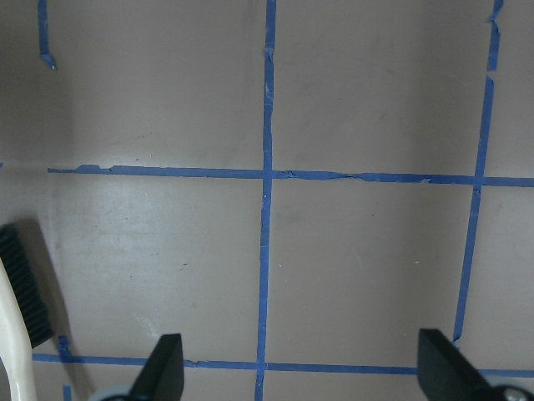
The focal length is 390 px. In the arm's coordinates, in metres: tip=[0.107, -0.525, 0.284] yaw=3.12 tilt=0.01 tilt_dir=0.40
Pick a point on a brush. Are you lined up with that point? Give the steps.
Brush: pixel (25, 323)
Spot straight below the gripper: (283, 221)
Offset right in the image ~ -0.304 m
Offset up in the image ~ -0.114 m
Image right, in the arm's axes = (cos(yaw), sin(yaw)) = (cos(3.12), sin(3.12)) = (-1.000, 0.022)
Image up, in the arm's axes = (-sin(yaw), cos(yaw)) = (-0.022, -1.000)
Move = offset right * image right + offset up * image up = -0.304 * (-1.000, 0.022) + (-0.114) * (-0.022, -1.000) = (0.307, 0.107) m
Goal = tip + move = (0.107, -0.525) + (0.307, 0.107) = (0.414, -0.418) m
Distance to move = sqrt(0.307**2 + 0.107**2) = 0.325 m
Lined up (within 0.02 m)? 0.325 >= 0.02, so no
